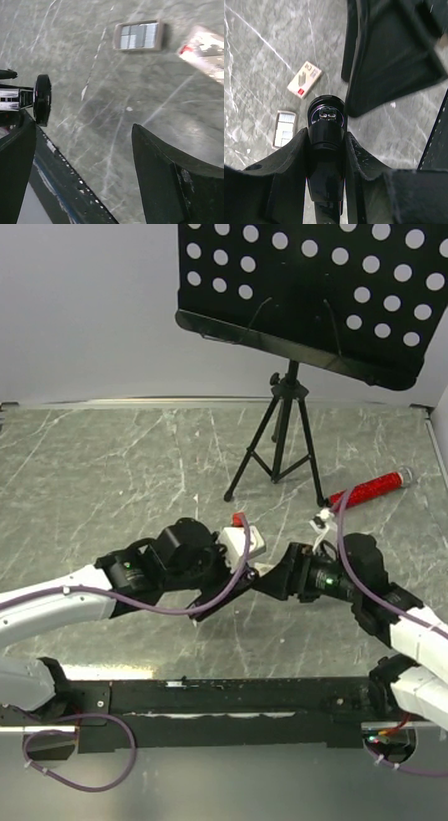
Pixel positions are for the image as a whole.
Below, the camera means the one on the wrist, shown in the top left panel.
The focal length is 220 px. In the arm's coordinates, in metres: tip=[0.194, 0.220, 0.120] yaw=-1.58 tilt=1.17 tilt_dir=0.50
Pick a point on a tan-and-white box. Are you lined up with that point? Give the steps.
Tan-and-white box: pixel (218, 55)
Going straight down, the gripper lands at: (167, 124)
Offset right in the image ≈ 0.055 m
Offset up in the image ≈ 0.057 m
Image right, in the arm's axes = (cos(yaw), sin(yaw)) = (cos(-1.58), sin(-1.58)) = (-0.009, -1.000)
Image up, in the arm's axes = (-sin(yaw), cos(yaw)) = (1.000, -0.009)
Move = offset right × image right + offset up × image up = 0.055 × (-0.009, -1.000) + 0.057 × (1.000, -0.009) = (0.057, -0.056) m
New position = tip + move = (0.194, 0.220) + (0.057, -0.056) = (0.251, 0.164) m
Distance to move = √(0.057² + (-0.056)²) = 0.080 m
Lined up (within 0.02 m)? 0.080 ≥ 0.02, so no
